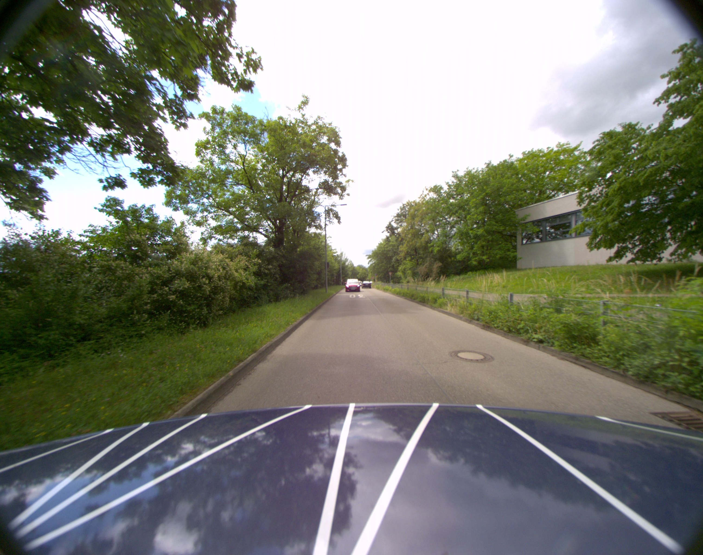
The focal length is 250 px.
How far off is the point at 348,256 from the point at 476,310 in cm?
5415

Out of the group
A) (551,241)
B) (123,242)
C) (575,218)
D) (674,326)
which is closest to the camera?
(674,326)

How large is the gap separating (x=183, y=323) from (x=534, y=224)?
117ft

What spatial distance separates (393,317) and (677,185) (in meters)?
14.5

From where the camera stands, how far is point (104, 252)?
24.7ft

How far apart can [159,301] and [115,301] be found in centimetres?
94

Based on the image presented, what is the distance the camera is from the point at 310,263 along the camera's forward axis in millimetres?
16636

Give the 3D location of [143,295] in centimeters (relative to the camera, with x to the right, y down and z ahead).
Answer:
(-466, 33, 551)

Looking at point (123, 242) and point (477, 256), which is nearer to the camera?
point (123, 242)

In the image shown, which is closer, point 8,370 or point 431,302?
point 8,370

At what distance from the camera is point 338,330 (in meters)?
7.99

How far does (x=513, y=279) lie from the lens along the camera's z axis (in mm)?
21565

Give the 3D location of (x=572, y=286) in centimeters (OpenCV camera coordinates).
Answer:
(1416, 37, 1591)

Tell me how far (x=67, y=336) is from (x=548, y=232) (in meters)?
36.6

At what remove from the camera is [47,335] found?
4098 mm

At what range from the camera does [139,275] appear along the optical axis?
5.99 metres

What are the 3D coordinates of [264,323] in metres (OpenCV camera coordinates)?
(-2.84, 1.40, 7.93)

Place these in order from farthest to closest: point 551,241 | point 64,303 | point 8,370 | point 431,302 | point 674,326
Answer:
point 551,241
point 431,302
point 64,303
point 8,370
point 674,326

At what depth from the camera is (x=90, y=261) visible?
25.0ft

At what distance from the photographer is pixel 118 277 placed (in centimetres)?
568

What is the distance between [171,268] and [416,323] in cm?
771

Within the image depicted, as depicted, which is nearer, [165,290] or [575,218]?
[165,290]

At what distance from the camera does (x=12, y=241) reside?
5.53 metres
